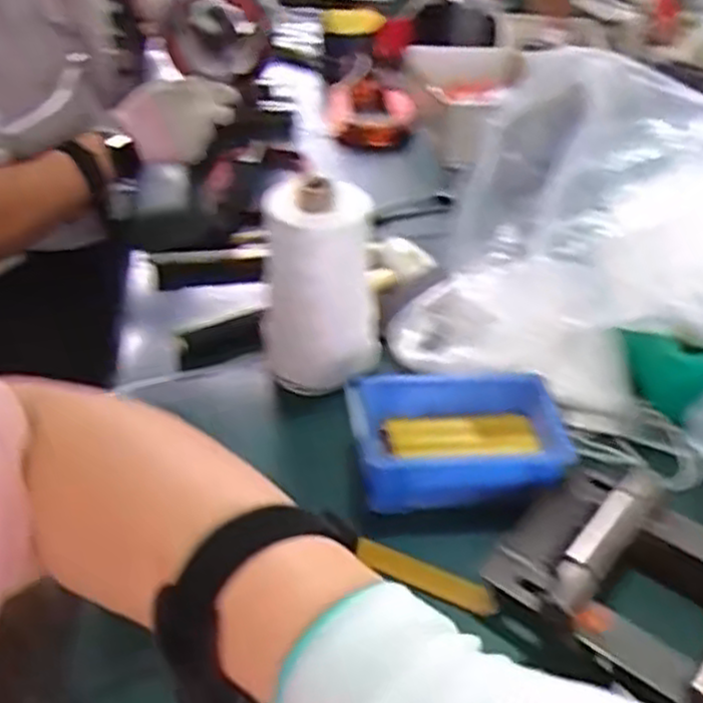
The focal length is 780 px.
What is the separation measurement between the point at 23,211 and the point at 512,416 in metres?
0.55

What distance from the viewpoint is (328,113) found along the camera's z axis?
1.16 meters

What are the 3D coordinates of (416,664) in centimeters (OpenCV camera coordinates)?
(2.0, 9.4, 23.3)

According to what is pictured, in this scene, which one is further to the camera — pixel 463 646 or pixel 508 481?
pixel 508 481

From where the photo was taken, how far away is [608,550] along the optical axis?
19.37 inches

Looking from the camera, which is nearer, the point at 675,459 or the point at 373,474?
the point at 373,474

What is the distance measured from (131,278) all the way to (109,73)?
37.3 cm

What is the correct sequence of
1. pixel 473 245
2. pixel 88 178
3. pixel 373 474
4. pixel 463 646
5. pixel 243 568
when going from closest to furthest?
pixel 463 646 < pixel 243 568 < pixel 373 474 < pixel 473 245 < pixel 88 178

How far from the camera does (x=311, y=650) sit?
0.24m

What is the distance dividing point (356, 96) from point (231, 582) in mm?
1010

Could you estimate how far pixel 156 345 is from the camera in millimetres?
734

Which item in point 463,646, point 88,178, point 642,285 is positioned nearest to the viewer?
point 463,646

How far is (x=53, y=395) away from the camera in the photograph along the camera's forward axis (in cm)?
35.2

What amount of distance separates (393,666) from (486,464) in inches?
12.96

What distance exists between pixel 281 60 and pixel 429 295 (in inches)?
32.00

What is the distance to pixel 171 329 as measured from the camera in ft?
2.46

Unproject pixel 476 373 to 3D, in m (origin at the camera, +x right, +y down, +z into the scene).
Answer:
(0.101, 0.018, 0.626)

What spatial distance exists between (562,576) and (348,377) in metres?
0.27

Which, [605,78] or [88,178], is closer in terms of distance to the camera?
[605,78]

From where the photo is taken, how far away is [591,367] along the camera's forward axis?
0.66 meters

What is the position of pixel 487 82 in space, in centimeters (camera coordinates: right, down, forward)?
(20.4, -40.1, 116.6)

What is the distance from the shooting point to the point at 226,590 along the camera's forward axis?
0.27 meters

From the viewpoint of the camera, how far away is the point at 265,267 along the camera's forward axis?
0.81 meters
